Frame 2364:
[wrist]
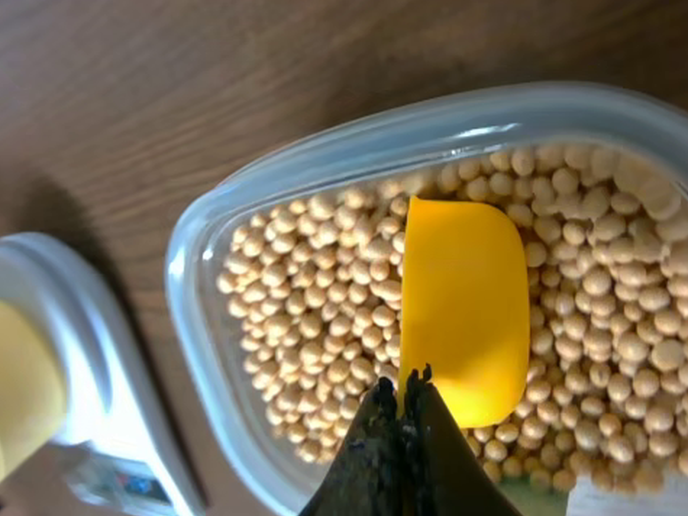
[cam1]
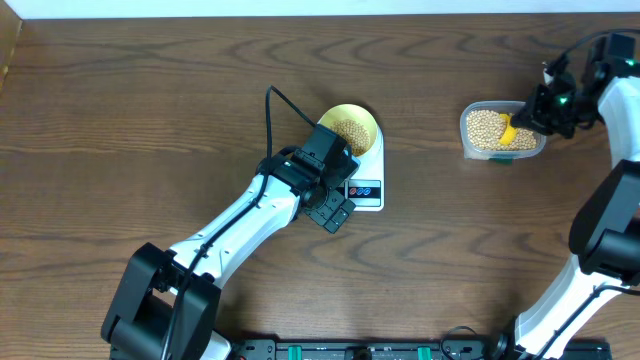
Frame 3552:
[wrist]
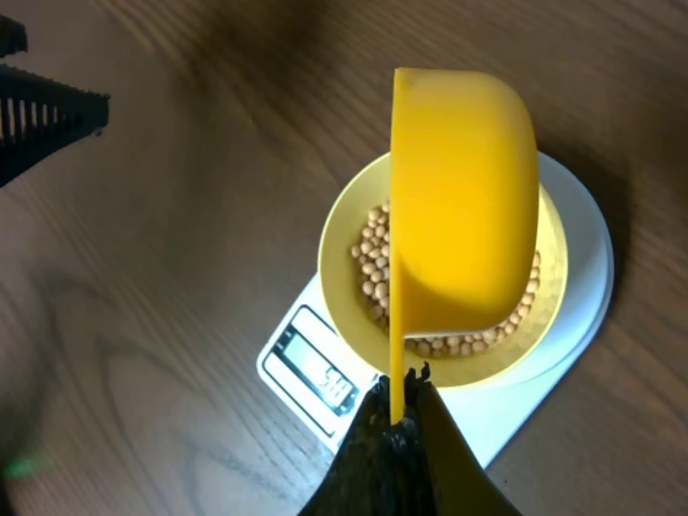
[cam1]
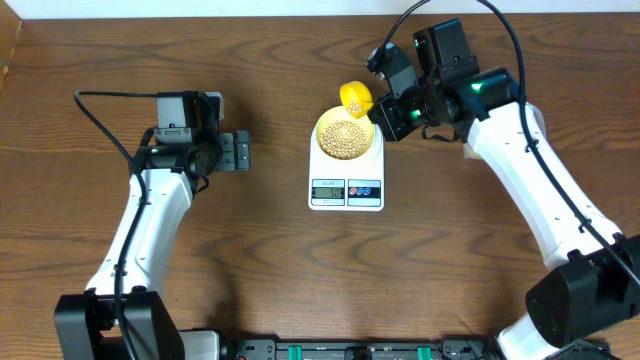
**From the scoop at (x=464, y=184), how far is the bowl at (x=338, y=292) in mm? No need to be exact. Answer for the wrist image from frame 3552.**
166 mm or so.

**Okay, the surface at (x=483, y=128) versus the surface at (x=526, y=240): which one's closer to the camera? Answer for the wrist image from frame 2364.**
The surface at (x=483, y=128), I think.

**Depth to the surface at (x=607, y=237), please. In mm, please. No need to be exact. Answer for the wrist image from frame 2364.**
99 mm, roughly.

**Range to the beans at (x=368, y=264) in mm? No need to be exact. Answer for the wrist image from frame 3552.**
The camera is 259 mm from the beans at (x=368, y=264).

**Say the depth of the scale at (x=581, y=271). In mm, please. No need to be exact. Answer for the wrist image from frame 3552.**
Around 236 mm.

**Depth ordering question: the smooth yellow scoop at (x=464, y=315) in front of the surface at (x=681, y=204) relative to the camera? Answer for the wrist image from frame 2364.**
No

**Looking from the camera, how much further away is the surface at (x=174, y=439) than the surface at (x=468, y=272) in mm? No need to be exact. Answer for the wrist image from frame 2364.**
Around 226 mm deeper.

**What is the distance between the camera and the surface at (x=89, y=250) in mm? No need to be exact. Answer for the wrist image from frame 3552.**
Depth: 422 mm.

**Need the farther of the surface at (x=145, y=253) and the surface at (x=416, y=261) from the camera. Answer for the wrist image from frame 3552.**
The surface at (x=145, y=253) is farther.

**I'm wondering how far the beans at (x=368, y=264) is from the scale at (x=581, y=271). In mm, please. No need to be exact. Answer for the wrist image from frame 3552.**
roughly 113 mm

